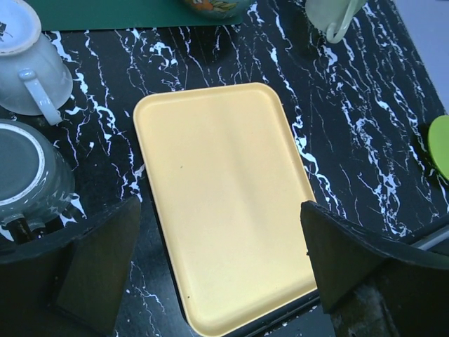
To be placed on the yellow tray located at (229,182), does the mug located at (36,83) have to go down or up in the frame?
down

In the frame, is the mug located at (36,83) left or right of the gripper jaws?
left

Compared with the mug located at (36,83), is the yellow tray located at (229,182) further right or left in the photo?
right

